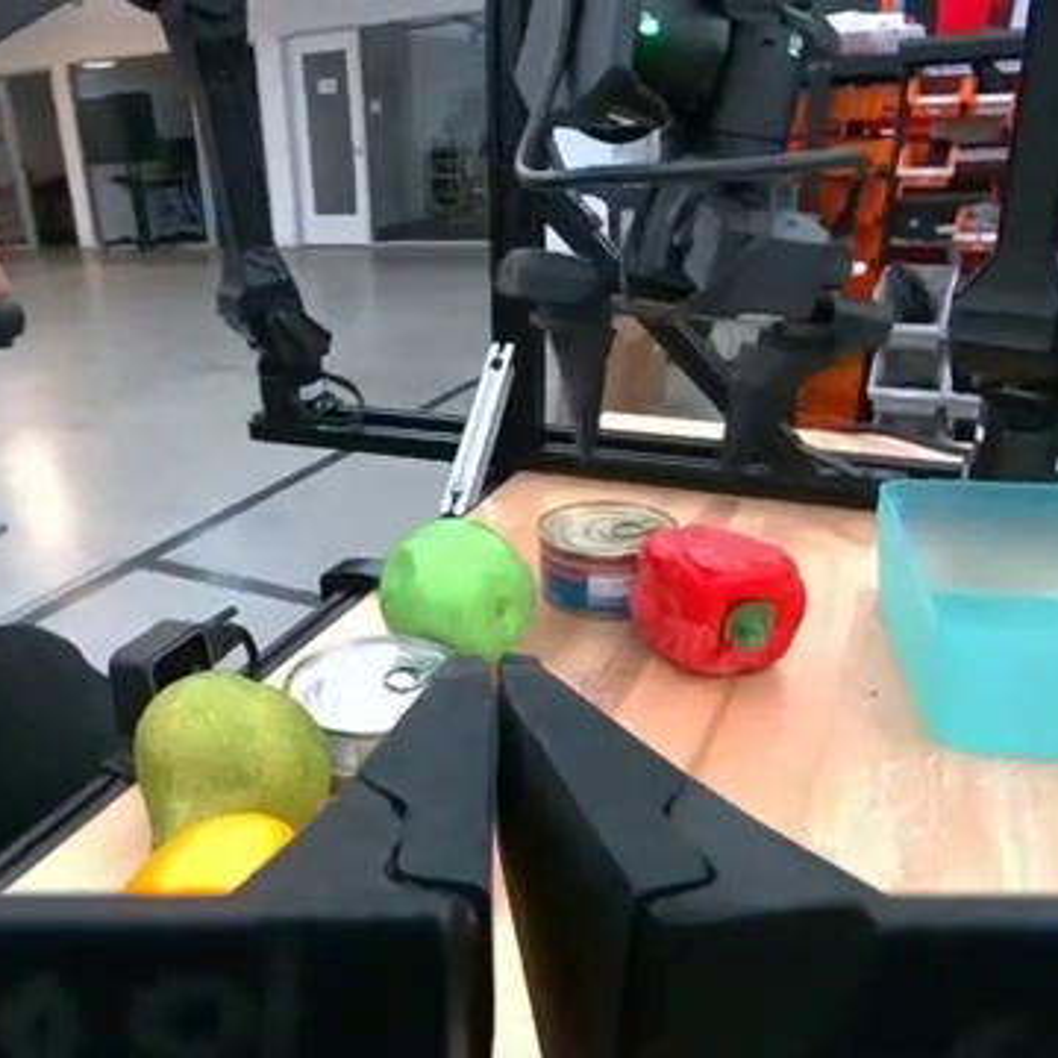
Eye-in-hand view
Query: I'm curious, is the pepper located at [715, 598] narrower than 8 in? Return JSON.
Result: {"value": true}
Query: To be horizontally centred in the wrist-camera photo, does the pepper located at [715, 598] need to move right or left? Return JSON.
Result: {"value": "left"}
